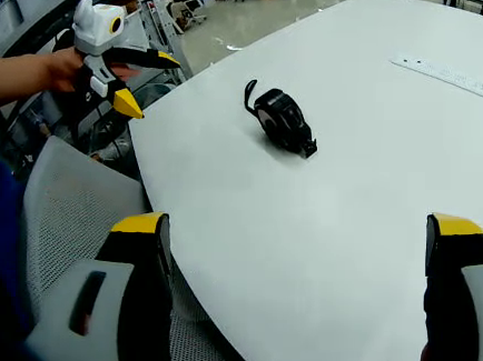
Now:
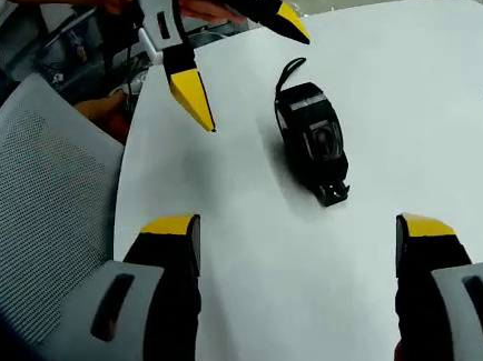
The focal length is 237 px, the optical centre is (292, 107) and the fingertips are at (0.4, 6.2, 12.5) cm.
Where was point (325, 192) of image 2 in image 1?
[303, 149]
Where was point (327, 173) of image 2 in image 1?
[301, 136]
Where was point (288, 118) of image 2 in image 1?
[269, 110]
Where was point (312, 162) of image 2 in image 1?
[290, 131]
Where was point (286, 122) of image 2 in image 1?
[268, 114]
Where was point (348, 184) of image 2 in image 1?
[314, 140]
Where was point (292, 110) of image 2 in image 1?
[269, 105]
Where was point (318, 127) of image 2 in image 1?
[288, 108]
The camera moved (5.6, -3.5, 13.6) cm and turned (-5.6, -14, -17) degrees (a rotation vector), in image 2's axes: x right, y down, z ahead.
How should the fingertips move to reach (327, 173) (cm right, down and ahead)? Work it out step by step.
Same point in image 1: (301, 136)
Lens distortion: small
Without the rotation = (301, 136) rotated by (5.6, 14, 17) degrees = (354, 124)
Parallax in y = 124 − 173 = -49 px
Pixels from centre = 124 − 107 = 17 px
Depth = (focal length × move down − pixels from centre × move ahead) ÷ parallax = (237 × (-3.5) − 17 × 13.6) ÷ (-49) = (-829.5 − 231.2) ÷ (-49) = -1060.7 ÷ (-49) = 21.6 cm
Right of the camera ≈ 3.3 cm
Down from the camera ≈ 6.3 cm
From the fingertips = (right, down, depth) − fingertips = (3.3, 6.3, 21.6) − (0.4, 6.2, 12.5) = (2.9, 0.1, 9.1) cm
Between the fingers? no
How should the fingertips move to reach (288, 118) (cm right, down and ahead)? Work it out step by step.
Same point in image 1: (269, 110)
Lens distortion: small
Without the rotation = (269, 110) rotated by (5.6, 14, 17) degrees = (330, 89)
Parallax in x = 330 − 288 = 42 px
Pixels from centre = 330 − 292 = 38 px
Depth = (focal length × move right − pixels from centre × move ahead) ÷ parallax = (237 × 5.6 − 38 × 13.6) ÷ 42 = (1327.2 − 516.8) ÷ 42 = 810.4 ÷ 42 = 19.3 cm
Right of the camera = (x − centre x) × depth ÷ focal length = (288 − 292) × 19.3 ÷ 237 = -0.3 cm
Down from the camera = (y − centre y) × depth ÷ focal length = (118 − 107) × 19.3 ÷ 237 = 0.9 cm
From the fingertips = (right, down, depth) − fingertips = (-0.3, 0.9, 19.3) − (0.4, 6.2, 12.5) = (-0.7, -5.3, 6.8) cm
Between the fingers? no
